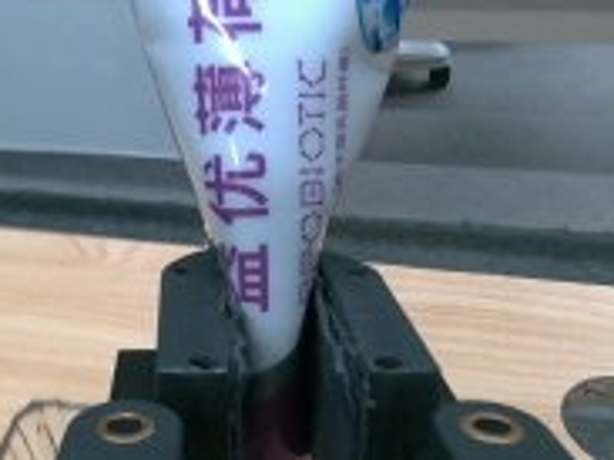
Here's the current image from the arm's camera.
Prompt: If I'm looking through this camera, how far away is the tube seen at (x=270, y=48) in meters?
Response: 0.08

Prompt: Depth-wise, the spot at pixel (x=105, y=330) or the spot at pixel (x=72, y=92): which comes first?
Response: spot at pixel (x=105, y=330)

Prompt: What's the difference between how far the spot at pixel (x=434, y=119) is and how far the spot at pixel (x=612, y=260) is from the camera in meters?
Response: 0.38

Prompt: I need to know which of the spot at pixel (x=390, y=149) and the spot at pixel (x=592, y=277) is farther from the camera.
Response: spot at pixel (x=390, y=149)

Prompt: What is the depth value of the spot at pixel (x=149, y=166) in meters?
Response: 1.45

